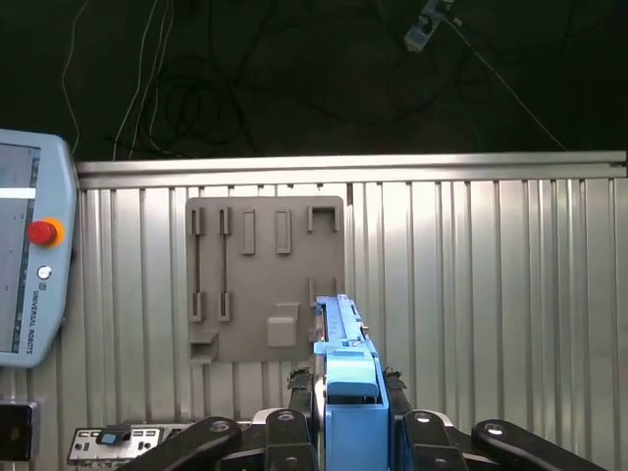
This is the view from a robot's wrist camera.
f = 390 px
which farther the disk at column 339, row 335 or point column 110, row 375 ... Point column 110, row 375.
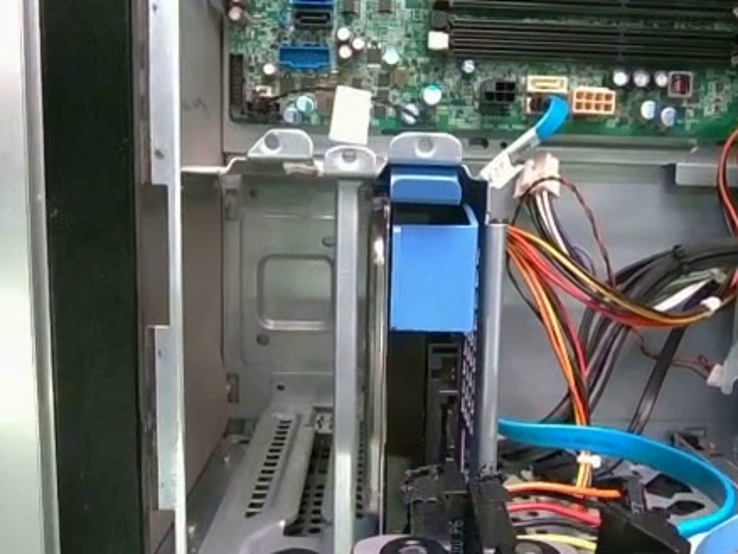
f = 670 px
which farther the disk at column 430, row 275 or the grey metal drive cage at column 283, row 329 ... The grey metal drive cage.
